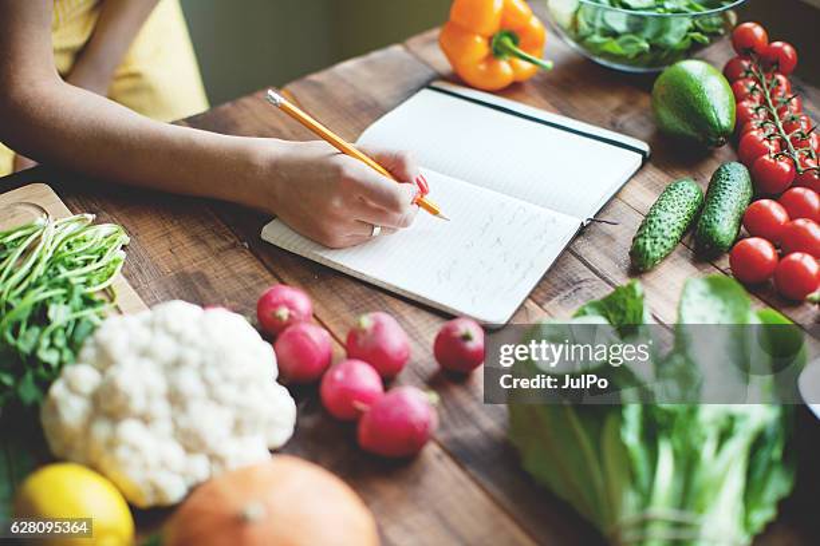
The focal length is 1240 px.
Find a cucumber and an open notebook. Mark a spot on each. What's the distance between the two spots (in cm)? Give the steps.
Cucumber: at (724, 209), depth ≈ 86.9 cm
Open notebook: at (483, 200), depth ≈ 89.6 cm
Difference across the image ≈ 16.8 cm
Depth difference = 89.6 - 86.9 = 2.7 cm
Distance = √(difference across the image² + depth difference²) = √(16.8² + 2.7²) = 17.0 cm
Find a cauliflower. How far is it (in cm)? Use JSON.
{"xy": [168, 400], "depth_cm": 72.1}
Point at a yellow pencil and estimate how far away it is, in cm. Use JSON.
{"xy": [340, 145], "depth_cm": 87.2}
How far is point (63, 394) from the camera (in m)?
0.722
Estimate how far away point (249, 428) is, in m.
0.733
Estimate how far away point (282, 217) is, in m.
0.884
